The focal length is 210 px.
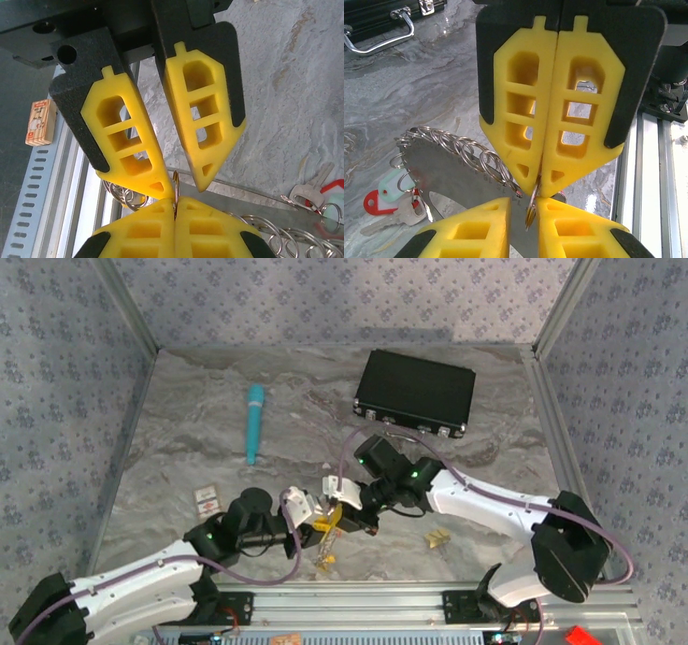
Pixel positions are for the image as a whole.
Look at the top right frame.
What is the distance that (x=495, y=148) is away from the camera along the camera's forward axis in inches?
3.29

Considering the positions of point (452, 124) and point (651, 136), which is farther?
point (651, 136)

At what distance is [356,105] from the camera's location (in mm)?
256

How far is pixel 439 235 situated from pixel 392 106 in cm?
24.8

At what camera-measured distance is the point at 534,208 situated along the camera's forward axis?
88 mm

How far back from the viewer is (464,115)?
0.875 feet

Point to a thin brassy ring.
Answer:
(530, 211)

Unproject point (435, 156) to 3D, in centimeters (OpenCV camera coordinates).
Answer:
(-4.9, 1.6, 12.5)

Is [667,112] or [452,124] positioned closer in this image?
[452,124]

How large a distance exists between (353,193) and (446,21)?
0.33m

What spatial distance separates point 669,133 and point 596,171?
0.455ft

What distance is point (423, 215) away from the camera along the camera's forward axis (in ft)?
0.63

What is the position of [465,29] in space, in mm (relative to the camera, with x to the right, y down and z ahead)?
(-98, -183, 386)

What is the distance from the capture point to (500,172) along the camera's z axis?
0.345 ft

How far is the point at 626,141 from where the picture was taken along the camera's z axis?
275mm

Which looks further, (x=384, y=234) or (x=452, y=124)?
(x=452, y=124)

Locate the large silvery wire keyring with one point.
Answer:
[446, 167]

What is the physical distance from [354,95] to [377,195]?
0.15 m

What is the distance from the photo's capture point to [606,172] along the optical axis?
24.3 cm
